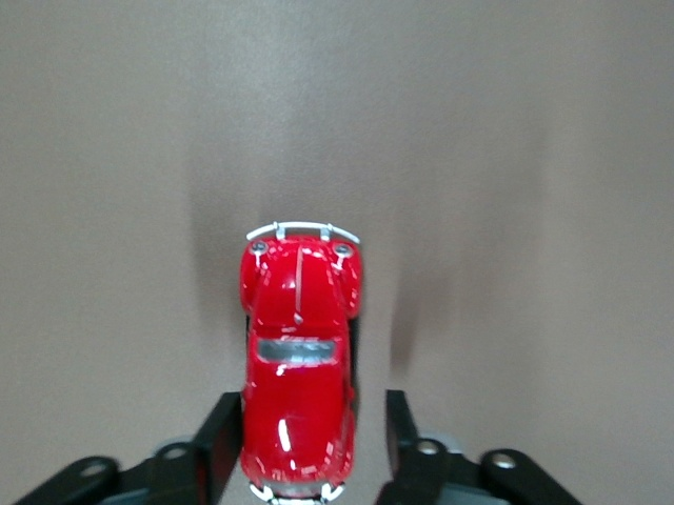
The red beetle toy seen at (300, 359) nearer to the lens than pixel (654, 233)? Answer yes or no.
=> Yes.
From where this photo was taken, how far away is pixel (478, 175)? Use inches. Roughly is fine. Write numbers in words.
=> Six inches.
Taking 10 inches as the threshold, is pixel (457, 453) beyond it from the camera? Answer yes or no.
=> No.
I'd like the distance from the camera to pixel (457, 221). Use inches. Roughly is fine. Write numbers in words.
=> Six inches.
